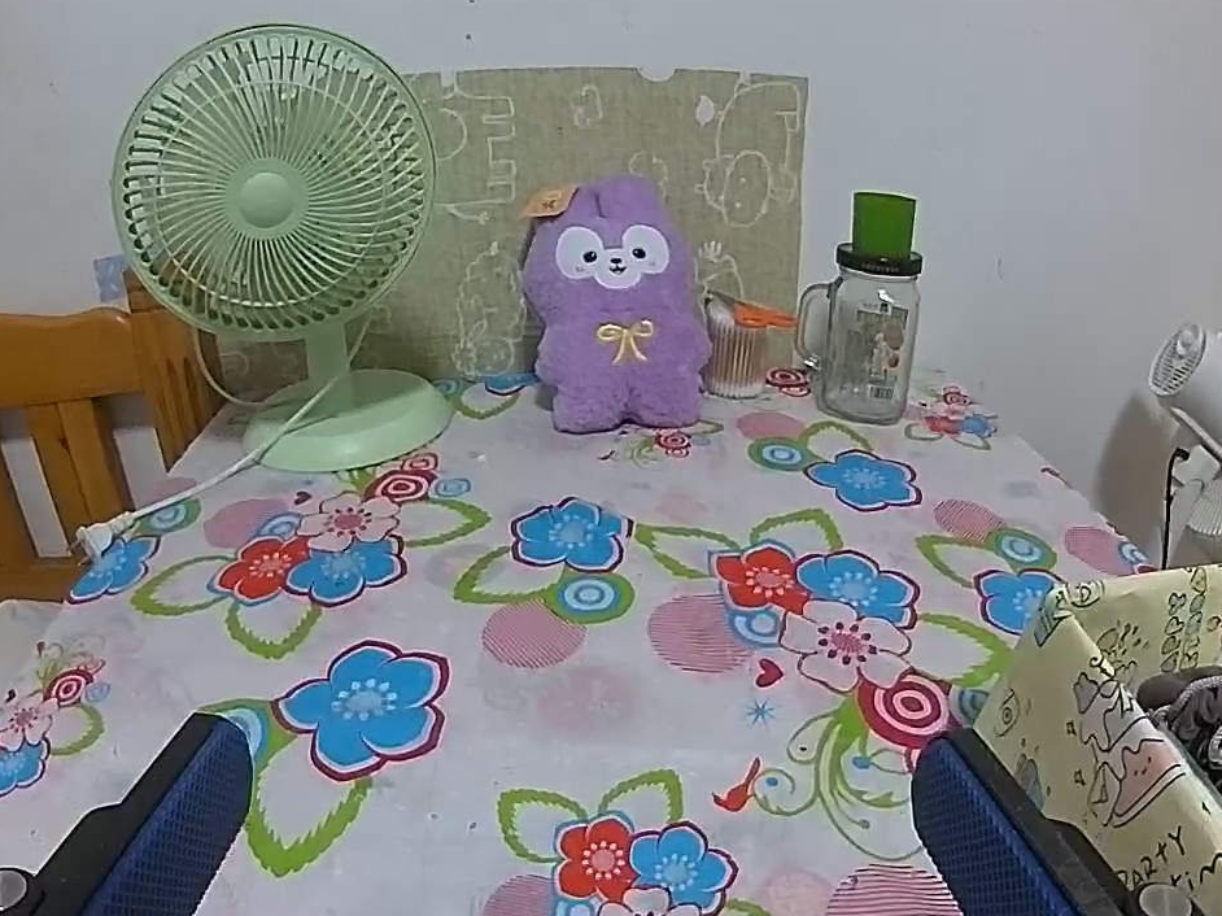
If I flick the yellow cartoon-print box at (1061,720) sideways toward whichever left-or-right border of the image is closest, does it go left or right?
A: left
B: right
B: right
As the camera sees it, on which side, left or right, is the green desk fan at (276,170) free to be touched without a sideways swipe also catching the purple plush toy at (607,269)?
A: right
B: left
B: left
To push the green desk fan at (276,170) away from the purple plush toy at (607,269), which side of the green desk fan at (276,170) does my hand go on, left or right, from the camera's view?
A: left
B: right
B: right
